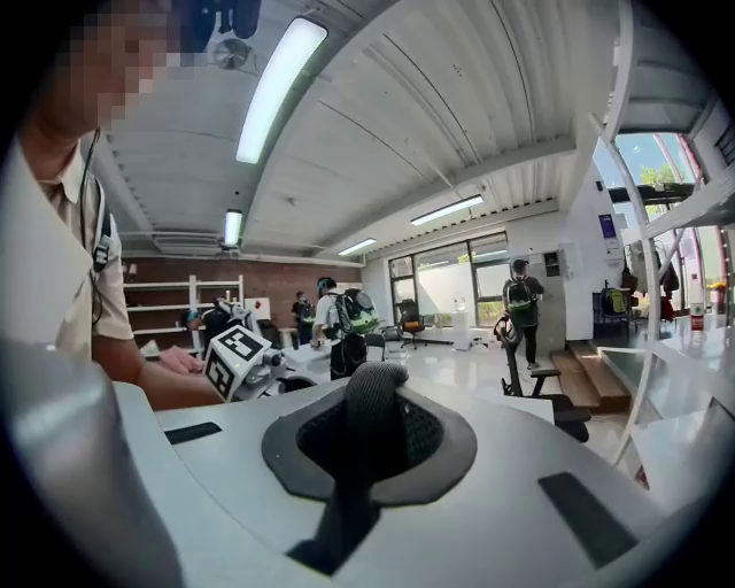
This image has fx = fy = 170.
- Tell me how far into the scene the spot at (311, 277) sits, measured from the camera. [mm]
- ~4750 millimetres.
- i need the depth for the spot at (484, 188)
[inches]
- ~92.0 inches.
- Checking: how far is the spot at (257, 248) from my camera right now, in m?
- ~3.692 metres.
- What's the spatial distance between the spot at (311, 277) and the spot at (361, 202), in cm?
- ~281.7 centimetres.
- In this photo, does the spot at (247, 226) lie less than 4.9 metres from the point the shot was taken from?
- Yes.
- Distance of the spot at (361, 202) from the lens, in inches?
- ~105.5 inches.
